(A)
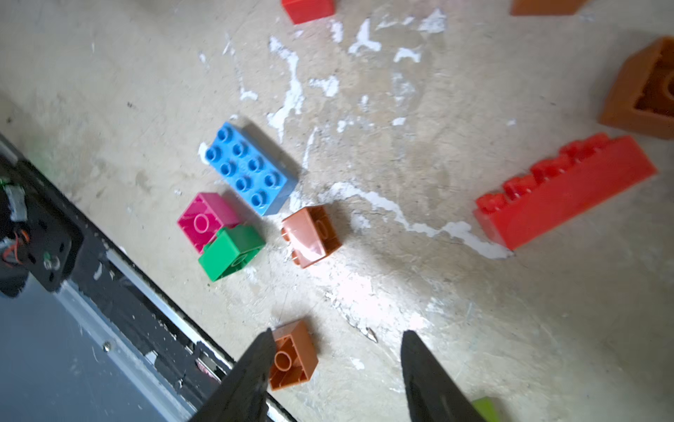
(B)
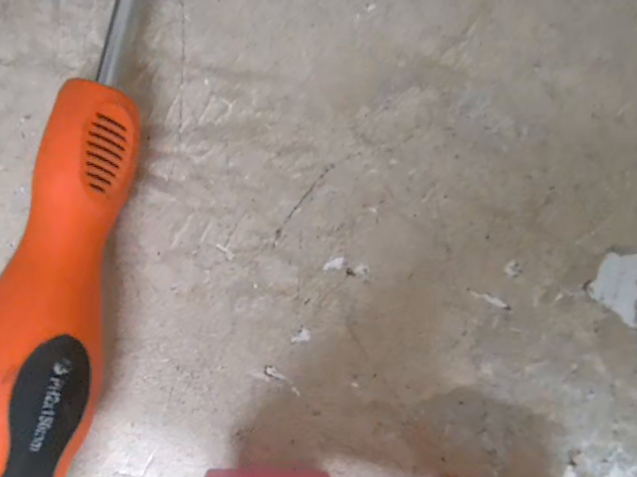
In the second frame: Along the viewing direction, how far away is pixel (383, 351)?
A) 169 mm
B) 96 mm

A) 169 mm

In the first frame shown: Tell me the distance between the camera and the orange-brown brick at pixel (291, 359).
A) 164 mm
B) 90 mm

A) 164 mm

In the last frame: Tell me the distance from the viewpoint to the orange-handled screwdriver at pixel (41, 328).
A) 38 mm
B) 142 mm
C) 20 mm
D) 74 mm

B) 142 mm

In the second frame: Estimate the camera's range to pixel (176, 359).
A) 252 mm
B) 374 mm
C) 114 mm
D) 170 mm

D) 170 mm

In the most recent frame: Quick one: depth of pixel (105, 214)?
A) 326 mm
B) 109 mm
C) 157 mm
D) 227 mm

C) 157 mm

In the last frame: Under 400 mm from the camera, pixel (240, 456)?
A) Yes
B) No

A) Yes

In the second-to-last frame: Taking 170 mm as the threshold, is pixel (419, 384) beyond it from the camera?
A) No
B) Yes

A) No

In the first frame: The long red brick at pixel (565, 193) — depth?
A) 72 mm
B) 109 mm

B) 109 mm

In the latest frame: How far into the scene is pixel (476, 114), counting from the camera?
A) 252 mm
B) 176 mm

B) 176 mm

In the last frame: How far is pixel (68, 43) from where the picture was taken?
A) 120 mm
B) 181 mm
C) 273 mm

B) 181 mm

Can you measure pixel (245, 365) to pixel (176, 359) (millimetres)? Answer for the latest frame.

19 mm

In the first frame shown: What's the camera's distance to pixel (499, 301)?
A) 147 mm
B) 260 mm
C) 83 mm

A) 147 mm

